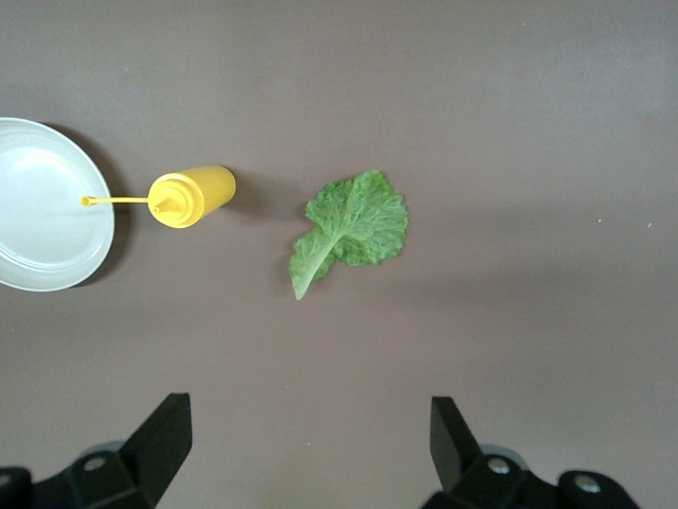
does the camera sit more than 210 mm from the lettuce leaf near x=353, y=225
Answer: Yes.
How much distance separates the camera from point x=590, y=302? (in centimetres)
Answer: 53.7 cm.
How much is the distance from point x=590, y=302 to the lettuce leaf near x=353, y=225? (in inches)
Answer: 13.1 in.
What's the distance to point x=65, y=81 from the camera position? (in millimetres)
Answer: 456 mm.
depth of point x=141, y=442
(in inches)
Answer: 4.6 in.
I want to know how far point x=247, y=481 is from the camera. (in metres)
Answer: 0.603 m.
